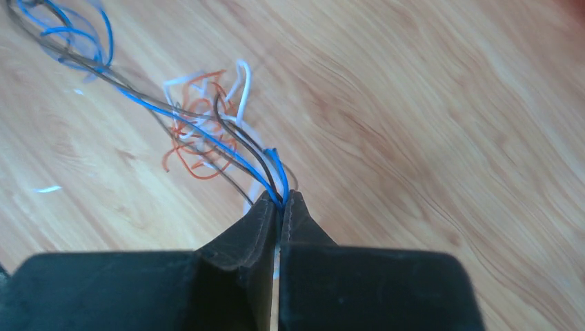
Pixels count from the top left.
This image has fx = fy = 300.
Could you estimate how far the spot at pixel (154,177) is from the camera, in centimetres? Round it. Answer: 27
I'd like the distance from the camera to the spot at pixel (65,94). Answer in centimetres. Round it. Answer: 28
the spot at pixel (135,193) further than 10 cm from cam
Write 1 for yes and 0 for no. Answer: 1
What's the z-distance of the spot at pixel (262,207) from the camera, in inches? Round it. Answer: 5
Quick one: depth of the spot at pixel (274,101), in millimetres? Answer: 243
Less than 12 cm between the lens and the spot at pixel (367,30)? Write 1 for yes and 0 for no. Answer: 0
